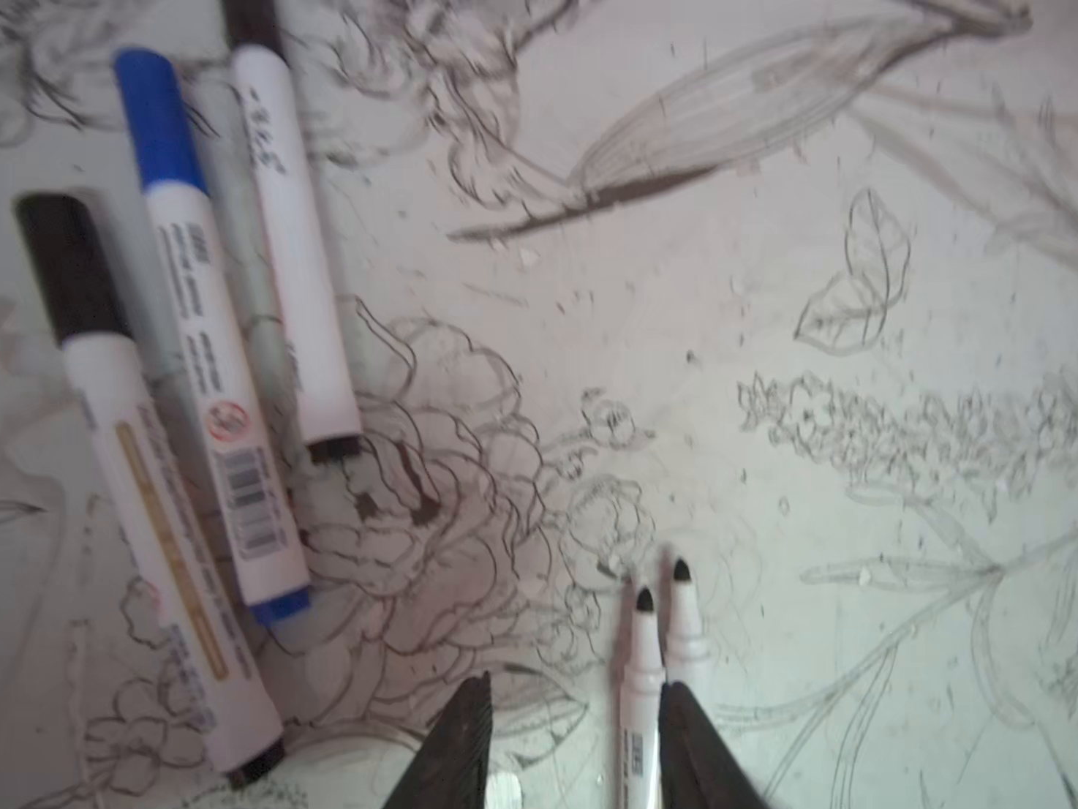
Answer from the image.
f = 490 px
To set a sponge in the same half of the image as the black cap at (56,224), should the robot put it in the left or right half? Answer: left
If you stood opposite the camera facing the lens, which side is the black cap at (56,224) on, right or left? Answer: right
